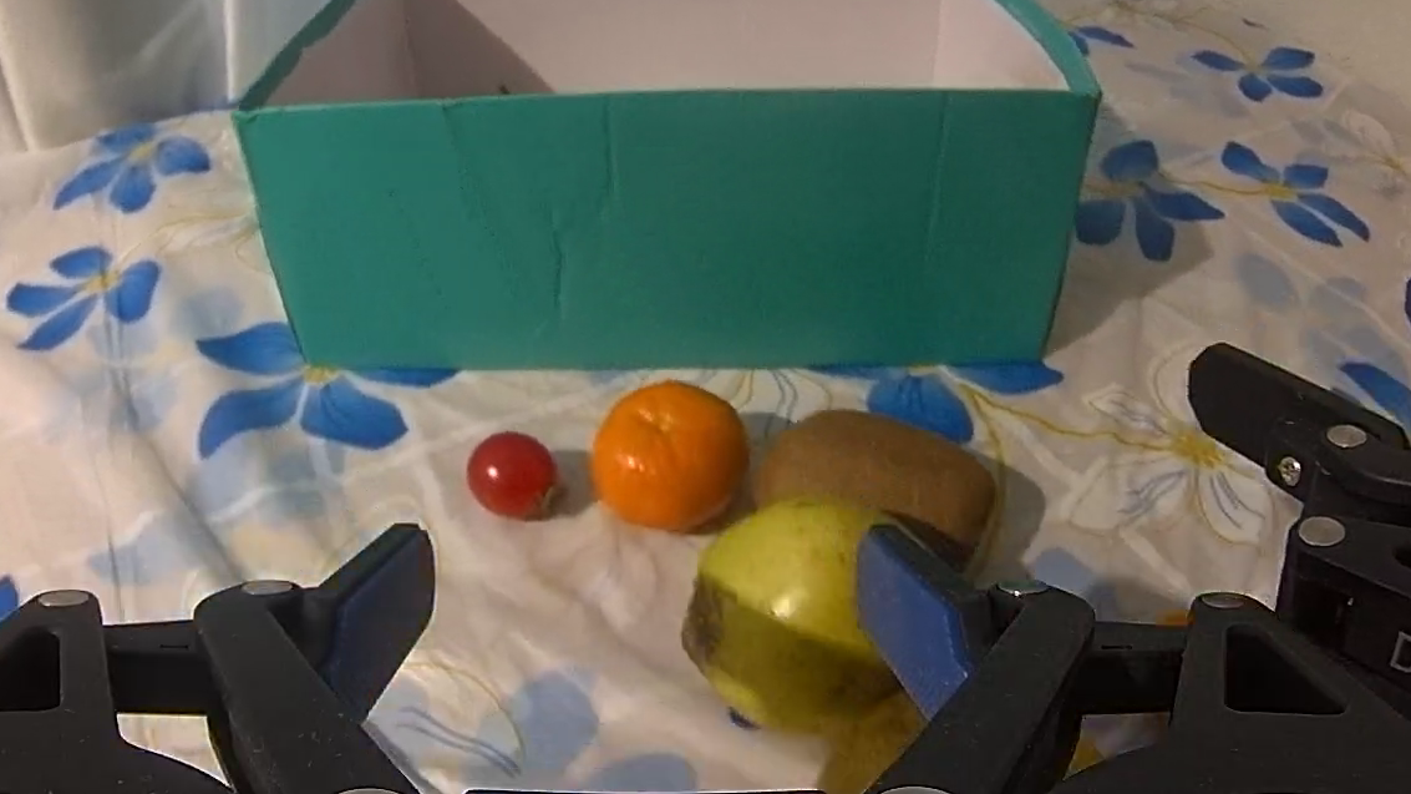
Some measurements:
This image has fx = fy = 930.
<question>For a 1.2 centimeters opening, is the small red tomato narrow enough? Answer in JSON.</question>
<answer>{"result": false}</answer>
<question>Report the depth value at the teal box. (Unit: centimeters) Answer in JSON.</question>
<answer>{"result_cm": 27.6}</answer>
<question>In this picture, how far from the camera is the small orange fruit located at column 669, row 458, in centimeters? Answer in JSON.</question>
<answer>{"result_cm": 26.0}</answer>
